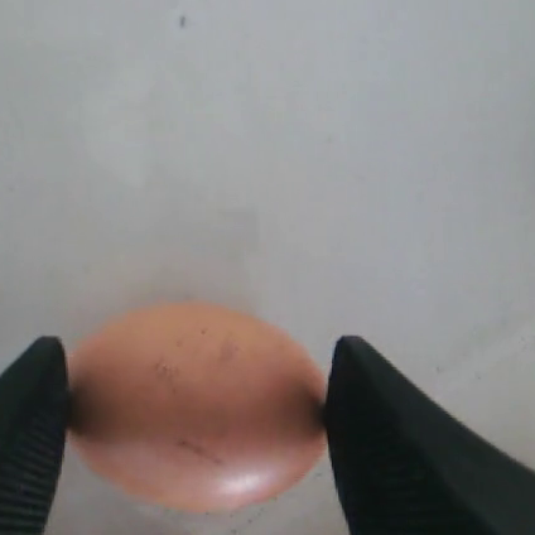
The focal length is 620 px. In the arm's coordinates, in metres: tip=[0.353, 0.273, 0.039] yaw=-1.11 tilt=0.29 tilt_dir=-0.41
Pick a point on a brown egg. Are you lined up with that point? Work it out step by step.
Brown egg: pixel (196, 410)
Going straight down, the gripper lands at: (200, 381)
Gap right in the image ≈ -0.003 m
Gap up in the image ≈ -0.001 m
Image right, in the arm's axes = (cos(yaw), sin(yaw)) = (cos(-1.11), sin(-1.11)) = (0.445, -0.896)
Image up, in the arm's axes = (-sin(yaw), cos(yaw)) = (0.896, 0.445)
Move = gap right · image right + gap up · image up = -0.003 · (0.445, -0.896) + (-0.001) · (0.896, 0.445) = (-0.002, 0.002) m
Target = tip + move = (0.353, 0.273) + (-0.002, 0.002) = (0.351, 0.275) m
Distance to move = √((-0.002)² + 0.002²) = 0.003 m
Lined up (within 0.02 m)? 0.003 < 0.02, so yes
